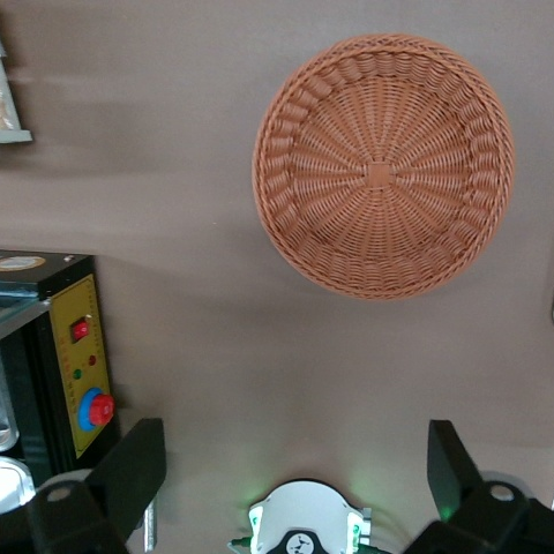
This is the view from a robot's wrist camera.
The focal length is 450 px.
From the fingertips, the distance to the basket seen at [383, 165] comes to 43.0 cm.
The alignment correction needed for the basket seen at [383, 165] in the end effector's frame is 7.5 cm right and 12.9 cm up.
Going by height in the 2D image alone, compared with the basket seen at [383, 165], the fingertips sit lower.
